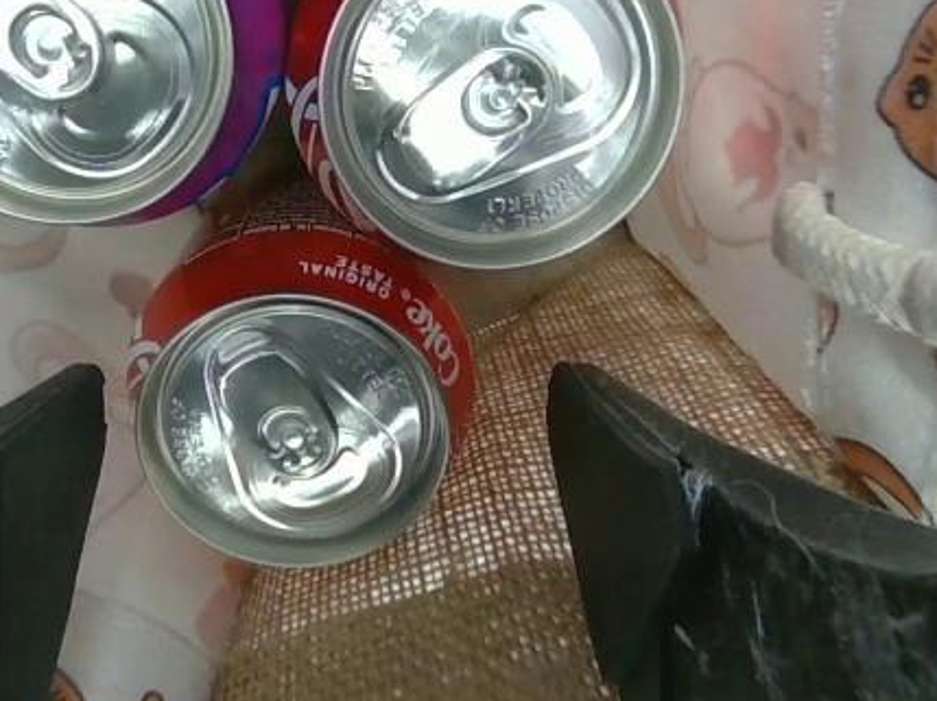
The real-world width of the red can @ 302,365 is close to 6.1 cm.
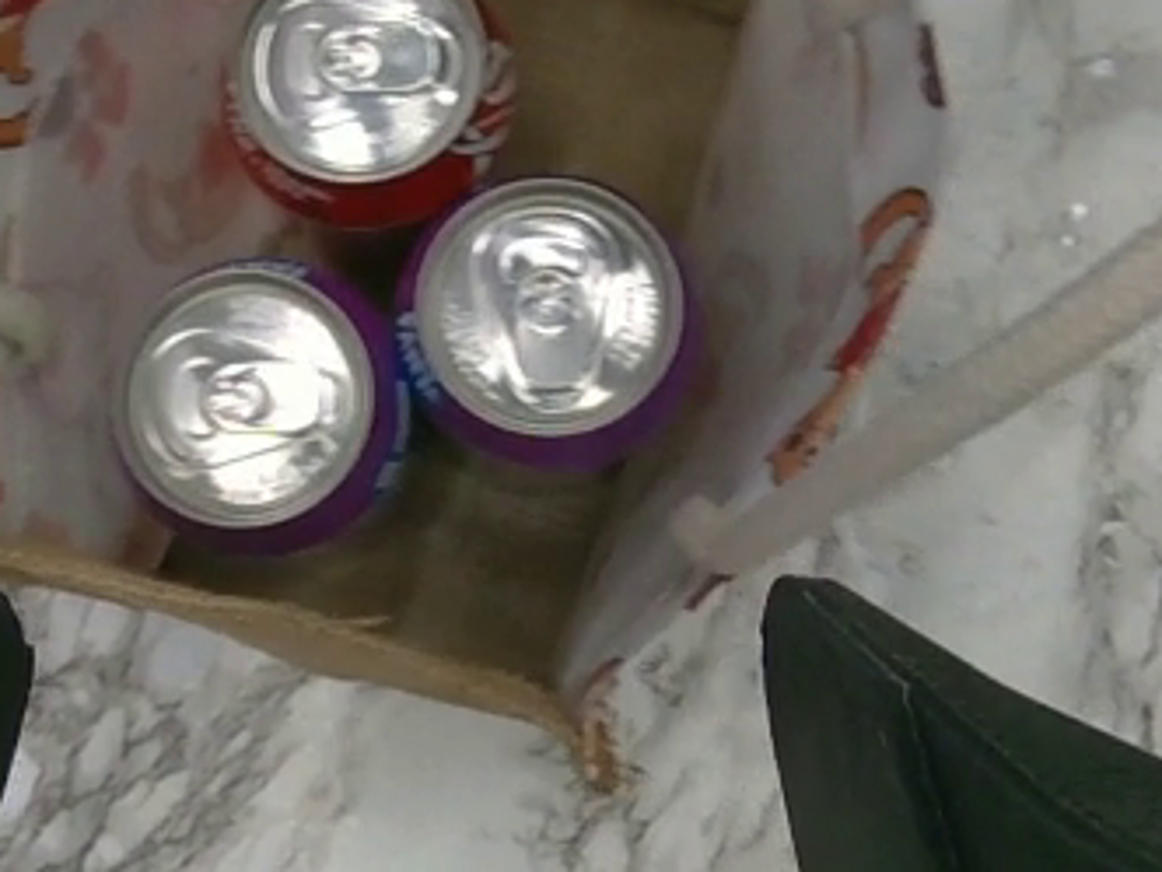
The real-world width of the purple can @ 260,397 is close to 6.1 cm.
